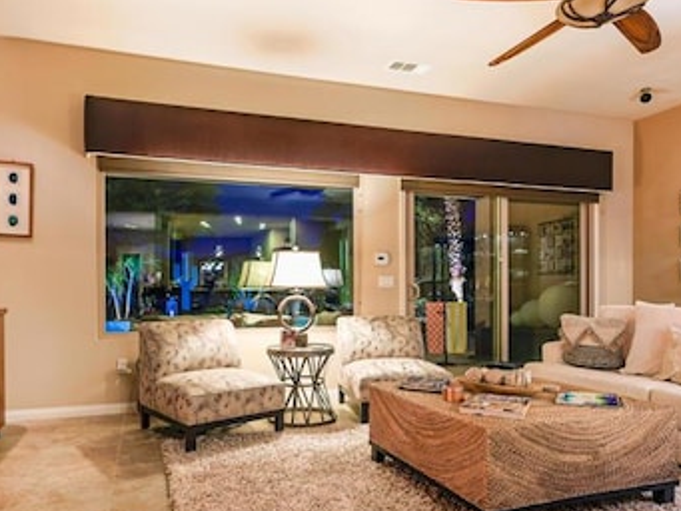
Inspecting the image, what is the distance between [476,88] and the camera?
5015 millimetres

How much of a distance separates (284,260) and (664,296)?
13.5ft

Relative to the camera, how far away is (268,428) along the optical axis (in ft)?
11.8

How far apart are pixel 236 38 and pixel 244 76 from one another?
22.6 inches

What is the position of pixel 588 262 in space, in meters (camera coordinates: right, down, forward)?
(2.63, 0.11, 5.85)

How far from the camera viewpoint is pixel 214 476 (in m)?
2.62

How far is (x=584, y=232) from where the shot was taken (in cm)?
590

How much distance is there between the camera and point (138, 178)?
4221mm

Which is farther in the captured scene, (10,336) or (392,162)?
(392,162)

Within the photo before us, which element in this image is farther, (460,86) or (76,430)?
(460,86)

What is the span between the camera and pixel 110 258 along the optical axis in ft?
13.5

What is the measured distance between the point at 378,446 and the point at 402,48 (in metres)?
2.93

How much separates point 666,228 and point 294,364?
409 cm

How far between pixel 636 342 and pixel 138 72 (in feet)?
13.8

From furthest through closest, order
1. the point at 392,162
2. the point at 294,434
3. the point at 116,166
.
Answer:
the point at 392,162 > the point at 116,166 > the point at 294,434

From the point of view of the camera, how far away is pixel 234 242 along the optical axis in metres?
4.55

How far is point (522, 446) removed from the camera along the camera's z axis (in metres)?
2.07

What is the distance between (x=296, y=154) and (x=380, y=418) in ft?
8.24

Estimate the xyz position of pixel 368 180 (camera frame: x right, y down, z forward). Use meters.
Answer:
(0.23, -0.67, 4.93)

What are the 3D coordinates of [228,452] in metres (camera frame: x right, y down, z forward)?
(-0.68, 1.18, 3.02)

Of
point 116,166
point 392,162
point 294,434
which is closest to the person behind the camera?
point 294,434

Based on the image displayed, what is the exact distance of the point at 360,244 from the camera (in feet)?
16.0

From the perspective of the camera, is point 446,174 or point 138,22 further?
point 446,174
